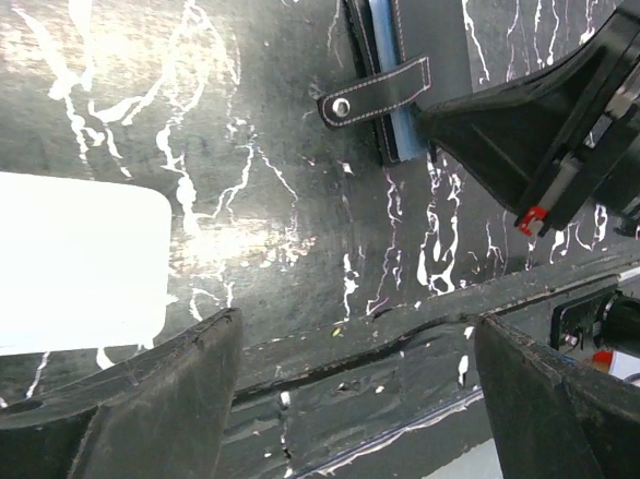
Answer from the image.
Operator: You're trying to reach the card holder at (425, 79). Move left or right?
Robot: right
Operator: Along the gripper's axis, how far is the card holder at (425, 79) ahead of the jaws?
Robot: 19.3 centimeters
